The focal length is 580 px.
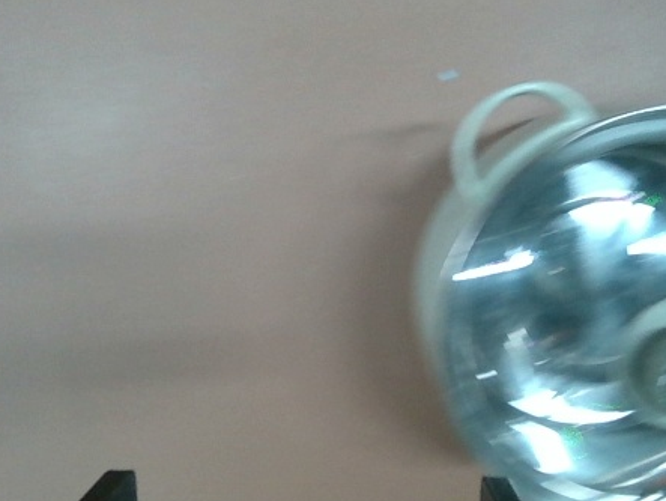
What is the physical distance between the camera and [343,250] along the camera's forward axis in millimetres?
445

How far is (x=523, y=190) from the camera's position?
0.312 m

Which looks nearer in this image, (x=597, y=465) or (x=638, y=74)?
(x=597, y=465)

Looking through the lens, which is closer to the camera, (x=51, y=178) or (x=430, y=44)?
(x=430, y=44)

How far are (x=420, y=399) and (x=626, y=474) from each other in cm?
16.1

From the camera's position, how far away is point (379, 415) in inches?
18.34

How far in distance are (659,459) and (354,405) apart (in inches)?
8.67

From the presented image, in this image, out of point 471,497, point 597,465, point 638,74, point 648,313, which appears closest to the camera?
point 648,313

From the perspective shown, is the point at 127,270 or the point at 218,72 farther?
the point at 127,270

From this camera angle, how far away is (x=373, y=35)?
41.6 cm

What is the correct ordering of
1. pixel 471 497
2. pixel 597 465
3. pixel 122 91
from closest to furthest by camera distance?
pixel 597 465 → pixel 122 91 → pixel 471 497

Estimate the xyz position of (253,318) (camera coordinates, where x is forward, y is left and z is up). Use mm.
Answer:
(460, 63, -54)

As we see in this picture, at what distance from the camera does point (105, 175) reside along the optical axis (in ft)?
1.475

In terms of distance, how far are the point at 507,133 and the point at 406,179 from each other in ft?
0.258

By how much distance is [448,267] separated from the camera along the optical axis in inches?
11.75

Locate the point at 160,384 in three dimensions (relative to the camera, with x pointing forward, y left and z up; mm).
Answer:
(477, 142, -111)

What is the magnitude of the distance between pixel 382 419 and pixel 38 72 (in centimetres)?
37.2

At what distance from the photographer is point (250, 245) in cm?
45.0

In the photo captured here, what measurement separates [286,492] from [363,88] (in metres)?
0.333

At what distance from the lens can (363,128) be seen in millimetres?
428

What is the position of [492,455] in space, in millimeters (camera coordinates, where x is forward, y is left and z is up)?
(322, -90, -116)

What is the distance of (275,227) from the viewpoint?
1.463 feet

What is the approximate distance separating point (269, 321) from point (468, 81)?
23.1 cm
